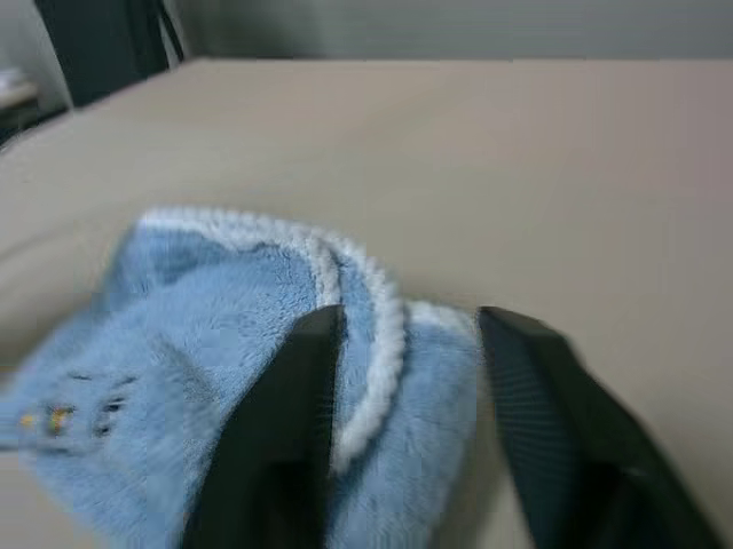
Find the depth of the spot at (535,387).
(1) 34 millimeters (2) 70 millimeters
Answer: 2
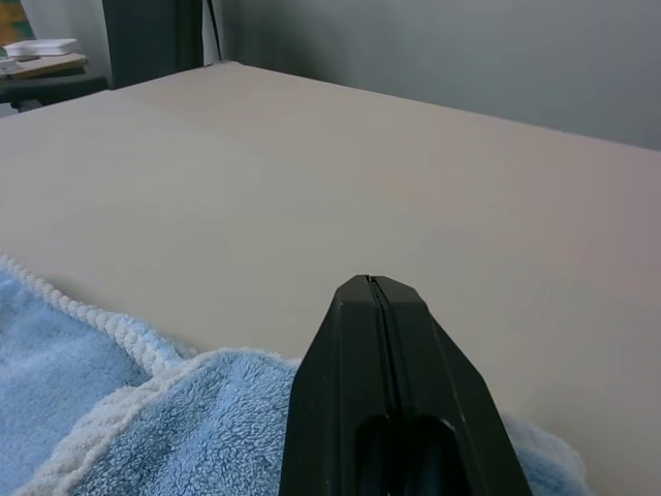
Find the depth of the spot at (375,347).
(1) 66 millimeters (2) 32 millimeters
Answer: 1
